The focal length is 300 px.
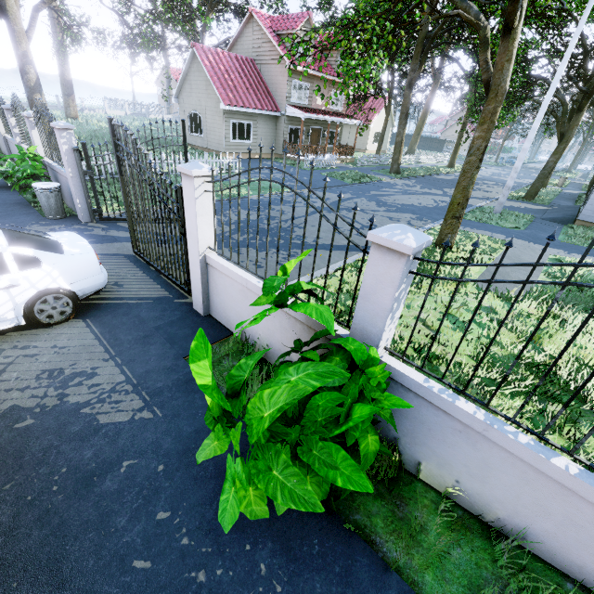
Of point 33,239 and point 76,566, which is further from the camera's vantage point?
point 33,239

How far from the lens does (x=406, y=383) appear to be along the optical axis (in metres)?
3.04

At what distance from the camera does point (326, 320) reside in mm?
2646

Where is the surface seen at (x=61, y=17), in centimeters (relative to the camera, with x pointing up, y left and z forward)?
(1491, 1253, 1582)

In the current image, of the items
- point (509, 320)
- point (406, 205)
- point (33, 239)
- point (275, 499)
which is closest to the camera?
point (275, 499)

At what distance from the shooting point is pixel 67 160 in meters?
7.98

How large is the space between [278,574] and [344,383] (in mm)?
1686

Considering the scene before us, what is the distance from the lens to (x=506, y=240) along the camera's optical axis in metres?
11.5

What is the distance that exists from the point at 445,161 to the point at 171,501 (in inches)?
1968

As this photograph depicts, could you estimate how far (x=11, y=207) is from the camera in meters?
9.30

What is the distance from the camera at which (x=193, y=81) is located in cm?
2148

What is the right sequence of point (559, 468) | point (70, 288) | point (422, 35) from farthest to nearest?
point (422, 35) > point (70, 288) > point (559, 468)

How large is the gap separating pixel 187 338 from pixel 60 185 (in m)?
7.45

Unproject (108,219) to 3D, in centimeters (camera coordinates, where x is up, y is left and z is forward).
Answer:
(235, 572, 900)

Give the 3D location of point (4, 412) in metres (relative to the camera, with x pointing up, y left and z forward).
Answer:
(-1.37, 3.47, 3.52)

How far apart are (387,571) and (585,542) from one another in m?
1.60

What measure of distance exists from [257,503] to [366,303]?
1.88 m

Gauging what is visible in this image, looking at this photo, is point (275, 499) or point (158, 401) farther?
point (158, 401)

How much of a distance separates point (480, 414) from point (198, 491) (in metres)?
2.83

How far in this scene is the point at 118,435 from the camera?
342 cm

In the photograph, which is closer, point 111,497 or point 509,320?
point 111,497

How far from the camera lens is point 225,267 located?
4.66 m

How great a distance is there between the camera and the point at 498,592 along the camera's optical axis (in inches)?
99.3
